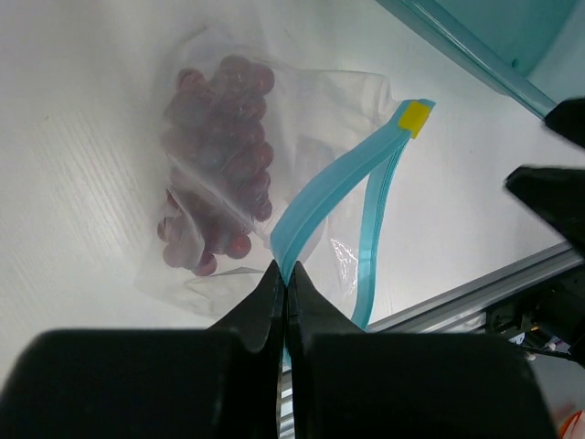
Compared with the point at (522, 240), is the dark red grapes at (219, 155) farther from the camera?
No.
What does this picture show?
A dark gripper is holding the edge of a clear zip bag with dark red grapes in it, on a pale surface.
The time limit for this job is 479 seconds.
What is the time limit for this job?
479 seconds
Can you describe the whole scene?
A clear plastic bag with a blue zip edge and a yellow slider lies open on a pale surface, with a bunch of dark red grapes inside. Dark gripper fingers pinch the blue edge near the bottom of the view, and more dark pointed parts come in from the right. Part of a teal object is in the top right corner, and a metallic edge runs along the lower right.
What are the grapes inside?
The grapes are in a clear plastic bag.
